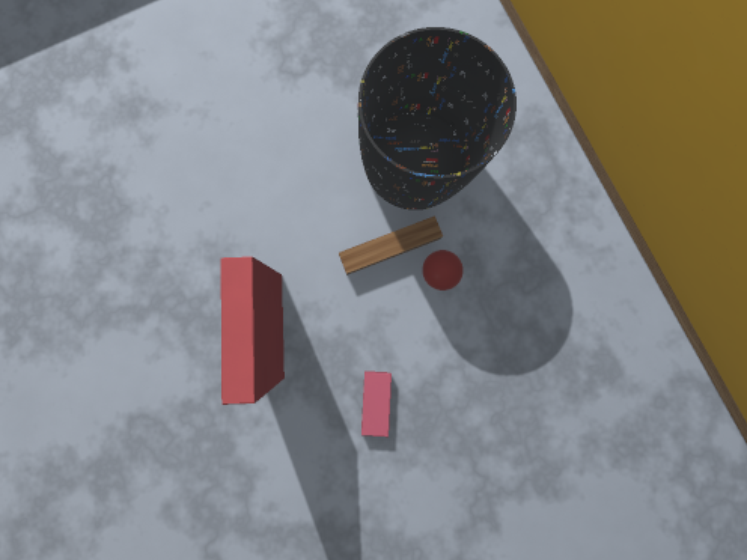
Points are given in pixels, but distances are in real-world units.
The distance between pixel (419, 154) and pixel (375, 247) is 11.2 centimetres.
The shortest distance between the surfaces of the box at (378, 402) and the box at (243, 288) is 7.8 centimetres.
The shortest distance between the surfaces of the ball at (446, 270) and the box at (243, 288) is 14.0 centimetres.
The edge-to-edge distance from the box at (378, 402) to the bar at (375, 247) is 9.6 centimetres.
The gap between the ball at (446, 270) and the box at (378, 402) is 9.2 centimetres.
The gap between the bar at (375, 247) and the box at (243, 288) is 6.1 centimetres.
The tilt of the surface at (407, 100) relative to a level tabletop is 86 degrees.
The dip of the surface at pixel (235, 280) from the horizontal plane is 0 degrees.
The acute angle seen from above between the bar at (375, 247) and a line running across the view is 21 degrees.
